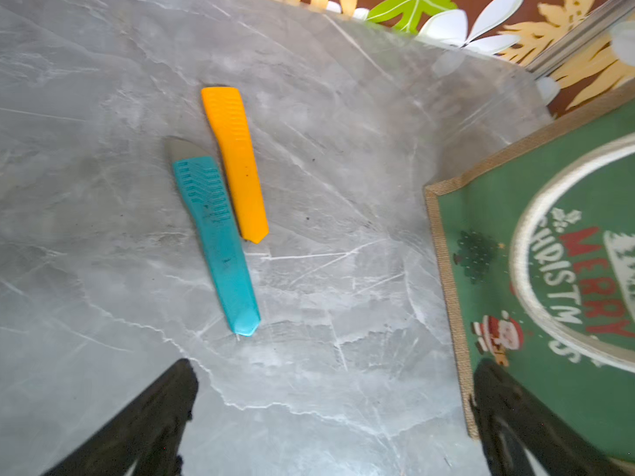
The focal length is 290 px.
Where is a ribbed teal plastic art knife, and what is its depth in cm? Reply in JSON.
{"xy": [203, 192], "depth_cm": 23.7}
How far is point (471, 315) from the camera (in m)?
0.316
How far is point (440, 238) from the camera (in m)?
0.349
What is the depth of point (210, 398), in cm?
20.8
